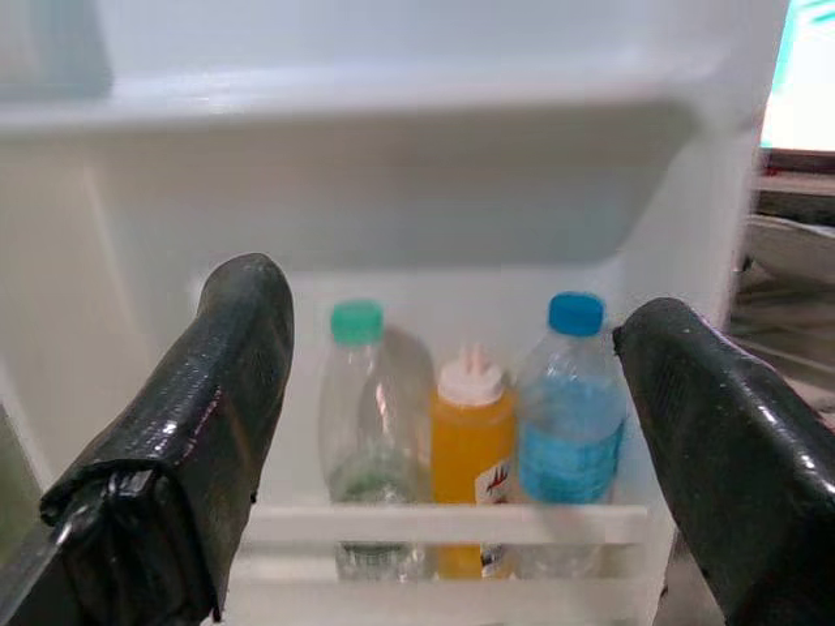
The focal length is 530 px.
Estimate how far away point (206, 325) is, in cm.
7.5
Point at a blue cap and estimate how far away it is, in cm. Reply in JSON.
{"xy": [576, 313], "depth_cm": 25.4}
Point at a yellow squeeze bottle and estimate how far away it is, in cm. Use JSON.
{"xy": [474, 424], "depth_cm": 28.1}
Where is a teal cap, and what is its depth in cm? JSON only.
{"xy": [355, 318], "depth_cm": 28.5}
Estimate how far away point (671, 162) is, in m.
0.217
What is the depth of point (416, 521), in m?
0.289
